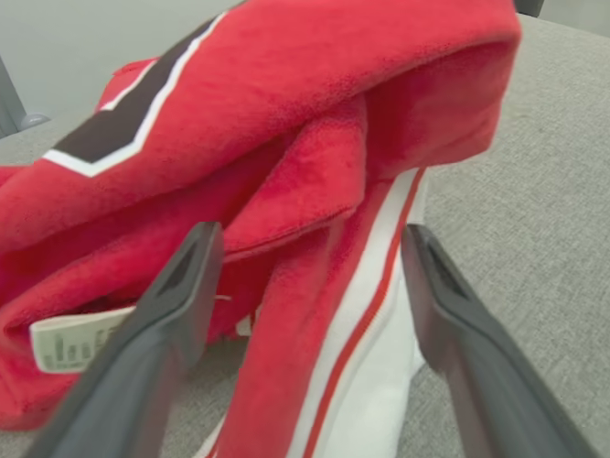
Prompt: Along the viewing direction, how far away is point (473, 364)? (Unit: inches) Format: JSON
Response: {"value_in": 2.9}

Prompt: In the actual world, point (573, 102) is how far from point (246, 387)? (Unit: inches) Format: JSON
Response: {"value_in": 12.4}

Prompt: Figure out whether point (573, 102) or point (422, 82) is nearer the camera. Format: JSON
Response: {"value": "point (422, 82)"}

